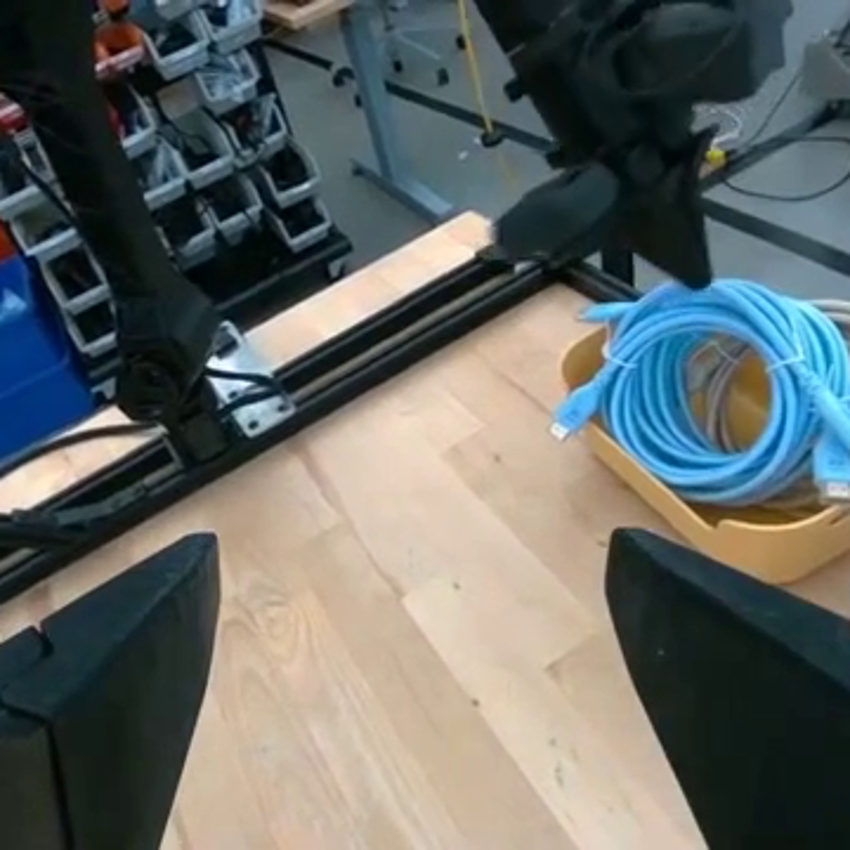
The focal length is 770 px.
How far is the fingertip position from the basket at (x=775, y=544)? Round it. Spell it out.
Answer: Thirty-eight centimetres.
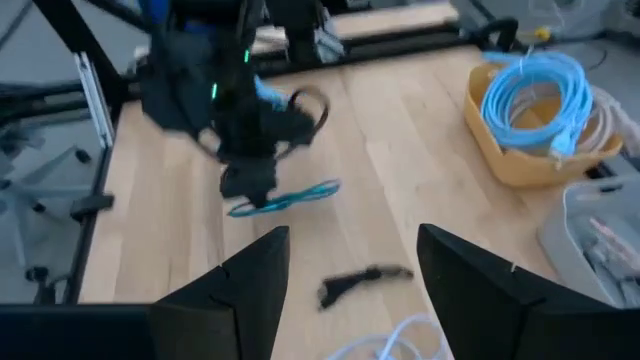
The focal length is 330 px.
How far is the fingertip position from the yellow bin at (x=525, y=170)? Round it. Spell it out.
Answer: Forty-one centimetres.
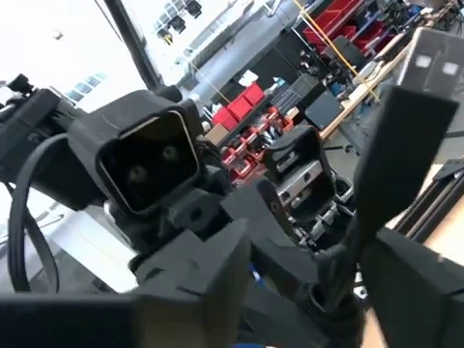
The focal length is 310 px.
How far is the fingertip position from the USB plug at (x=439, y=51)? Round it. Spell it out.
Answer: Seven centimetres.
